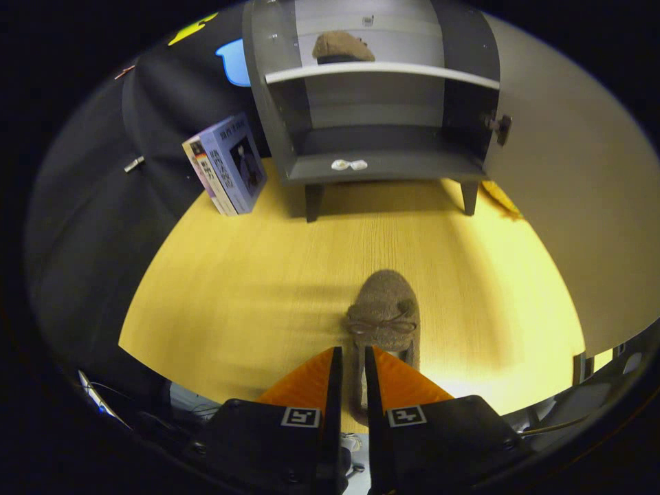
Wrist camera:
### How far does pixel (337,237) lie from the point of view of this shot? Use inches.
roughly 16.3 in

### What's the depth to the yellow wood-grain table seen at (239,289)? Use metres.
roughly 0.367 m

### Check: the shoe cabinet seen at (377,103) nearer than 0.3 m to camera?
no

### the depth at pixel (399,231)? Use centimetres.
roughly 40.4 cm

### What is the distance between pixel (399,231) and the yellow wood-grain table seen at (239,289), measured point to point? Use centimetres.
roughly 31.3 cm

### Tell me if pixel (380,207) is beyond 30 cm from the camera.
yes

